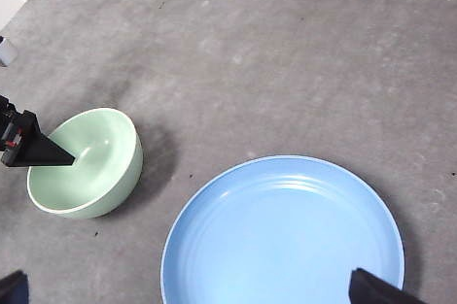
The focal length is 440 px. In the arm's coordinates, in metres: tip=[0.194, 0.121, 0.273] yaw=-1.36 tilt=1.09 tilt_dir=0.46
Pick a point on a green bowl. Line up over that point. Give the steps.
Green bowl: pixel (88, 165)
Where the gripper would land: below the image
Error right in the image ≈ -0.232 m
Error up in the image ≈ 0.283 m
Image right, in the arm's axes = (cos(yaw), sin(yaw)) = (cos(-1.36), sin(-1.36)) = (0.209, -0.978)
Image up, in the arm's axes = (-sin(yaw), cos(yaw)) = (0.978, 0.209)
Move = error right × image right + error up × image up = -0.232 × (0.209, -0.978) + 0.283 × (0.978, 0.209) = (0.228, 0.286) m
Target = tip + move = (0.194, 0.121) + (0.228, 0.286) = (0.422, 0.407) m
Length of the move = √(0.228² + 0.286²) = 0.366 m
Already lined up (within 0.02 m)? 0.366 ≥ 0.02, so no
